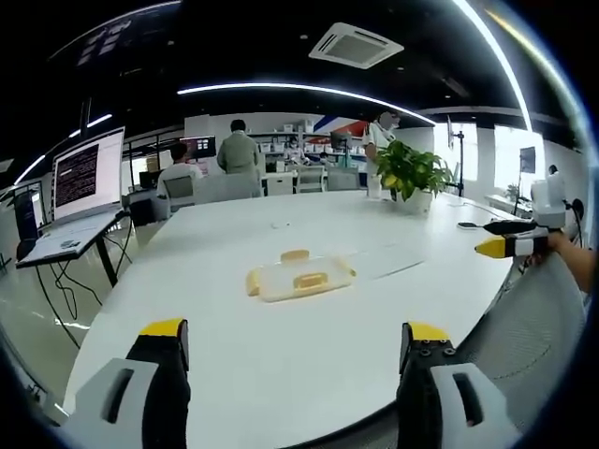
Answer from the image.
Of the point at (x=360, y=105) and the point at (x=292, y=91), which one is farther from the camera?
a: the point at (x=292, y=91)
b: the point at (x=360, y=105)
b: the point at (x=360, y=105)
How far off is the point at (x=377, y=249) from the point at (x=212, y=95)?
a: 3.16 m
b: 19.71 m
c: 10.71 m
d: 5.82 m
d: 5.82 m
Need depth of the point at (x=377, y=249) from the camera.
a: 0.48 m
b: 0.75 m
a: 0.48 m
Distance of the point at (x=304, y=375) from the lens?
a: 0.09 m
b: 0.76 m
c: 0.18 m
d: 0.37 m
c: 0.18 m
From where this photo was taken, how far away is the point at (x=416, y=136)?
a: 8.69 m
b: 20.74 m
c: 5.63 m
d: 13.43 m
c: 5.63 m
distance from the point at (x=148, y=156) to the point at (x=416, y=136)?
a: 5.07 m
b: 8.97 m
b: 8.97 m
